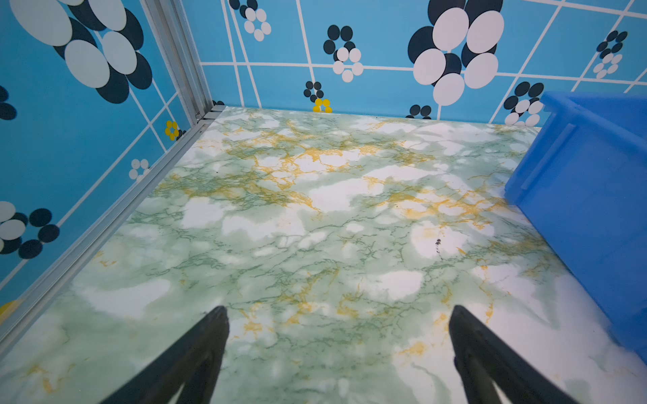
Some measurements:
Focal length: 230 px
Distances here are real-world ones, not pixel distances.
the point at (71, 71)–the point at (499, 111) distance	649 millimetres.
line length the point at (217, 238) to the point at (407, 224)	196 millimetres.
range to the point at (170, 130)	390 millimetres.
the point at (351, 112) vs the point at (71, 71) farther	The point at (351, 112).
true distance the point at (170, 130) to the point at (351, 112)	329 millimetres.
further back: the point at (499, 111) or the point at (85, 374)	The point at (499, 111).
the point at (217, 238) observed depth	224 millimetres.
